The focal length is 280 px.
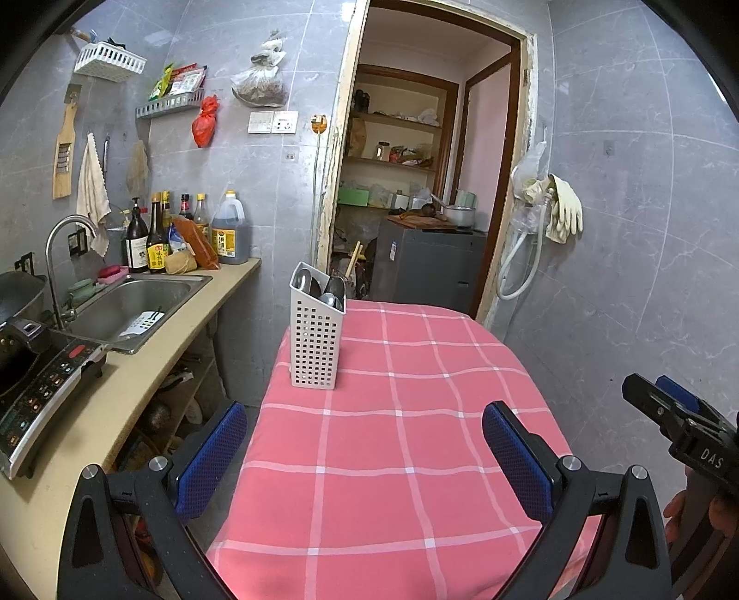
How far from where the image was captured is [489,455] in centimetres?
33.7

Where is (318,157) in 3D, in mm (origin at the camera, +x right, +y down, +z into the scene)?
(-158, -558, 841)

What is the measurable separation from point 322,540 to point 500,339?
1.22 m

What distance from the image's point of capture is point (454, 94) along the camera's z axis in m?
1.65

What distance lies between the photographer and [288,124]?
0.77 m

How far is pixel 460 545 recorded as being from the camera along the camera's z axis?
20.3 centimetres

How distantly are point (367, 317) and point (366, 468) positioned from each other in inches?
15.48

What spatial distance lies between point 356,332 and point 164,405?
25.60 inches

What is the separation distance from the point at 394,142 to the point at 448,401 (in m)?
2.23

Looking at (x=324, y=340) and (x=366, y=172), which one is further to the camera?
(x=366, y=172)

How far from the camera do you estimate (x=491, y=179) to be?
1404 mm

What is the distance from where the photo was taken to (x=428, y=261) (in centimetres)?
142.4

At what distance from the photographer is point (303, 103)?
2.428 feet

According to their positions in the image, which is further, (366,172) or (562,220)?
(366,172)

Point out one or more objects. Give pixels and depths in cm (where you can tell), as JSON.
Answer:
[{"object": "table", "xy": [407, 443], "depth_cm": 34.8}, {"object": "sink", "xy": [124, 309], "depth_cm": 67.3}, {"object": "faucet", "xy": [49, 259]}, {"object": "white perforated utensil holder", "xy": [317, 339], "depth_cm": 39.7}, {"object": "induction cooker", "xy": [36, 393]}]

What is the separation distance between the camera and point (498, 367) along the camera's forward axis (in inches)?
20.46

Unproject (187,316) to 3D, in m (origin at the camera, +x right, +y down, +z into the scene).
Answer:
(-0.394, -0.013, 0.548)

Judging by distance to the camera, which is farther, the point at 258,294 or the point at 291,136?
the point at 258,294
